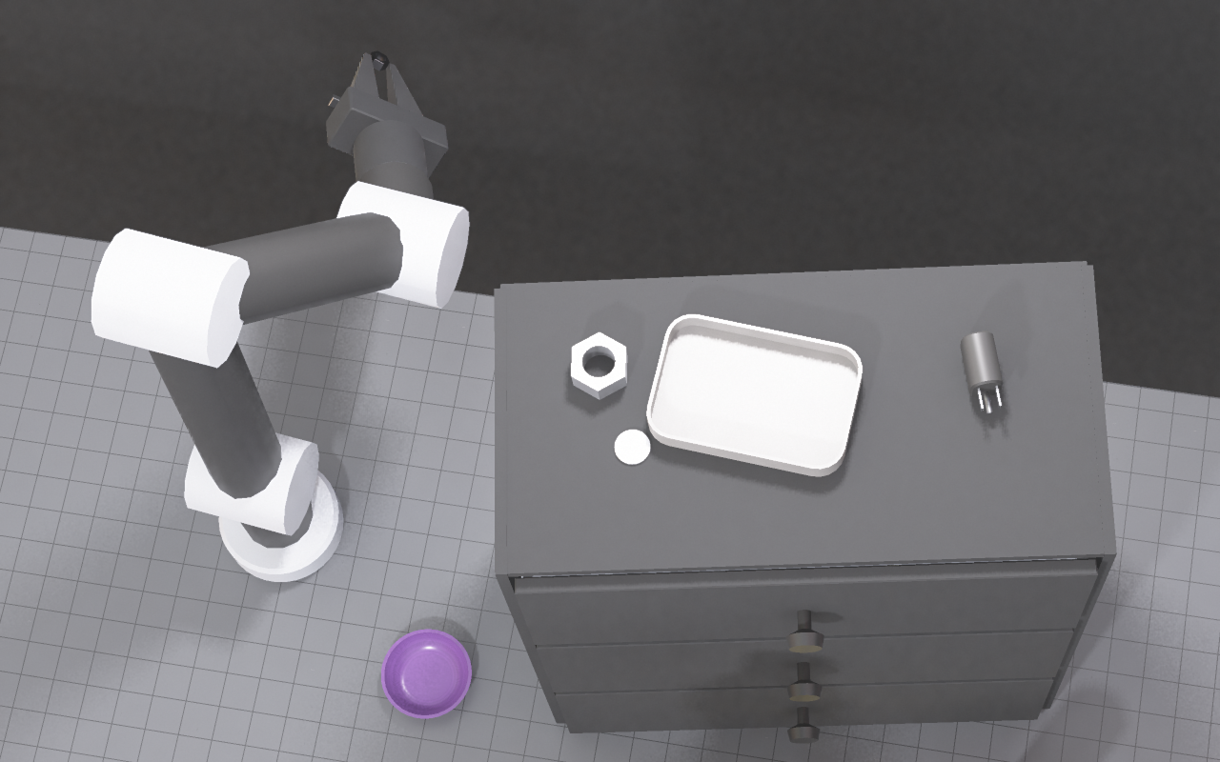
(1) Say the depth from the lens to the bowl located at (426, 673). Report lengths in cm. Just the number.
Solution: 235
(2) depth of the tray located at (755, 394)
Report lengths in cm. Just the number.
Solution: 188
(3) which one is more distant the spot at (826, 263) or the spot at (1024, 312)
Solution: spot at (826, 263)
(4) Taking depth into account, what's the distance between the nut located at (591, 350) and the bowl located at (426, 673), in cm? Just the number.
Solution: 56
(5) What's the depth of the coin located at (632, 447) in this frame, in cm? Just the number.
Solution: 187
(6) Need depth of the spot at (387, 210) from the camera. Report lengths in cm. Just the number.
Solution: 209
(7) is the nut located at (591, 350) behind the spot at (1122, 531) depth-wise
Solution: nope
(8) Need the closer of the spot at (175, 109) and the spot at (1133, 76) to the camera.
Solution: spot at (1133, 76)
